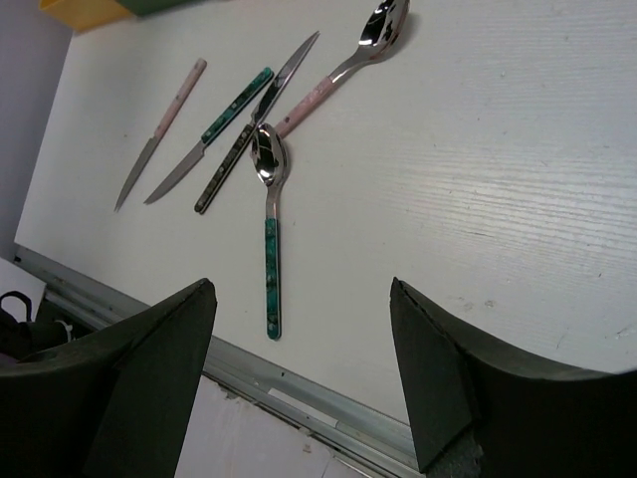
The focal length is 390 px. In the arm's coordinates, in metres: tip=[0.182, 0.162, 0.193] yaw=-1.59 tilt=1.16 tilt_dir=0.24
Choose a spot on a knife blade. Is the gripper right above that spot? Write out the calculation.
Knife blade: at (284, 75)
Going straight down, the gripper lands at: (430, 308)
Error right in the picture ~ -0.143 m
Error up in the picture ~ 0.247 m
Picture right, in the arm's axes = (cos(yaw), sin(yaw)) = (cos(-1.59), sin(-1.59)) = (-0.019, -1.000)
Picture up, in the arm's axes = (-sin(yaw), cos(yaw)) = (1.000, -0.019)
Move = error right * picture right + error up * picture up = -0.143 * (-0.019, -1.000) + 0.247 * (1.000, -0.019) = (0.250, 0.138) m
Goal = tip + move = (0.182, 0.162) + (0.250, 0.138) = (0.432, 0.300) m
Length of the move = sqrt(0.250**2 + 0.138**2) = 0.286 m
Lined up (within 0.02 m)? 0.286 >= 0.02, so no
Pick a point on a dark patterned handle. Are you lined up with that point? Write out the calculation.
Dark patterned handle: at (242, 141)
Going straight down, the gripper lands at: (430, 308)
Error right in the picture ~ -0.194 m
Error up in the picture ~ 0.181 m
Picture right, in the arm's axes = (cos(yaw), sin(yaw)) = (cos(-1.59), sin(-1.59)) = (-0.019, -1.000)
Picture up, in the arm's axes = (-sin(yaw), cos(yaw)) = (1.000, -0.019)
Move = error right * picture right + error up * picture up = -0.194 * (-0.019, -1.000) + 0.181 * (1.000, -0.019) = (0.185, 0.191) m
Goal = tip + move = (0.182, 0.162) + (0.185, 0.191) = (0.367, 0.353) m
Length of the move = sqrt(0.185**2 + 0.191**2) = 0.266 m
Lined up (within 0.02 m)? 0.266 >= 0.02, so no
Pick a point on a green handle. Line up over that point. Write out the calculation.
Green handle: at (264, 77)
Going straight down, the gripper lands at: (430, 308)
Error right in the picture ~ -0.165 m
Error up in the picture ~ 0.250 m
Picture right, in the arm's axes = (cos(yaw), sin(yaw)) = (cos(-1.59), sin(-1.59)) = (-0.019, -1.000)
Picture up, in the arm's axes = (-sin(yaw), cos(yaw)) = (1.000, -0.019)
Move = error right * picture right + error up * picture up = -0.165 * (-0.019, -1.000) + 0.250 * (1.000, -0.019) = (0.253, 0.160) m
Goal = tip + move = (0.182, 0.162) + (0.253, 0.160) = (0.435, 0.322) m
Length of the move = sqrt(0.253**2 + 0.160**2) = 0.299 m
Already lined up (within 0.02 m)? 0.299 >= 0.02, so no
